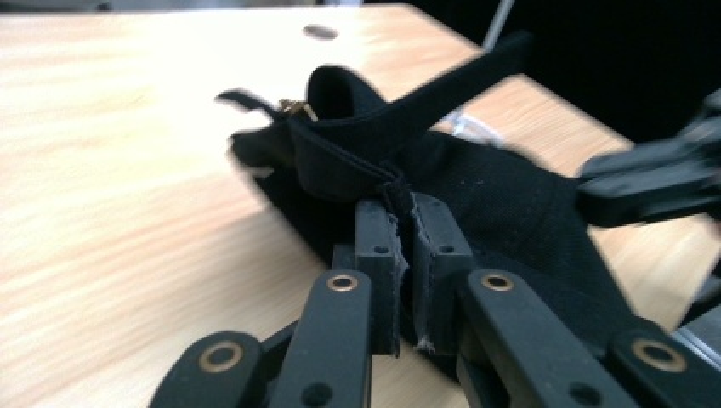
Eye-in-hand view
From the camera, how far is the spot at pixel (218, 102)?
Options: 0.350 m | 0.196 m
0.350 m
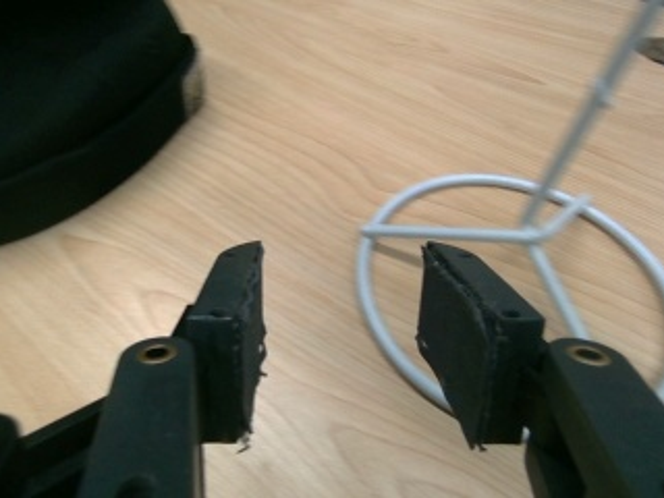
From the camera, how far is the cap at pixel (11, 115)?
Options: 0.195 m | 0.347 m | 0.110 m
0.195 m
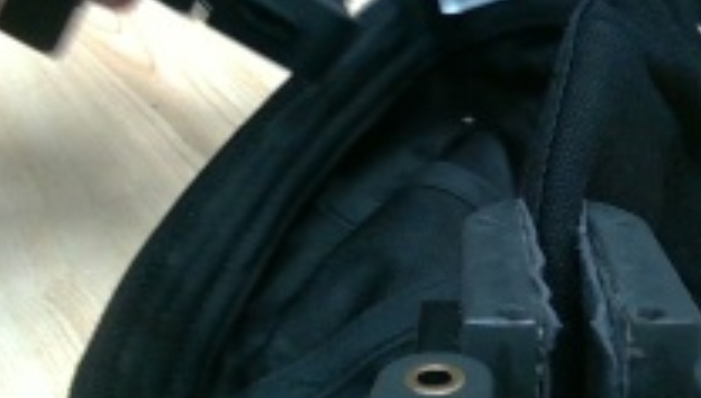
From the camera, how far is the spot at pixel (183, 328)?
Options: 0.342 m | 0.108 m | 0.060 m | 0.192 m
0.192 m
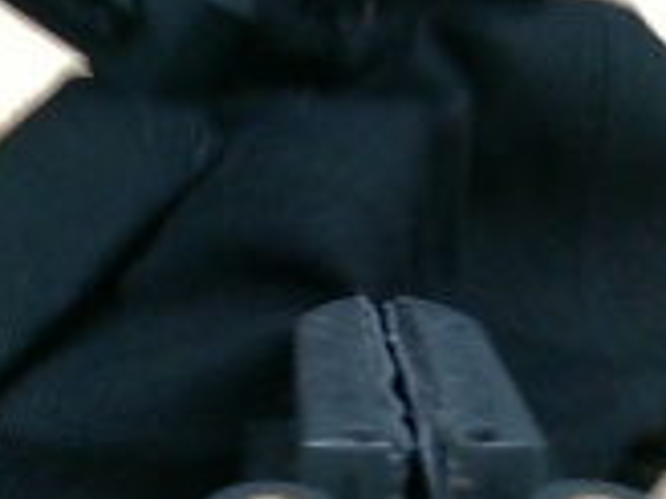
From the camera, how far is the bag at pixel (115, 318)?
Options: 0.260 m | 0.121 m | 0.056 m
0.121 m
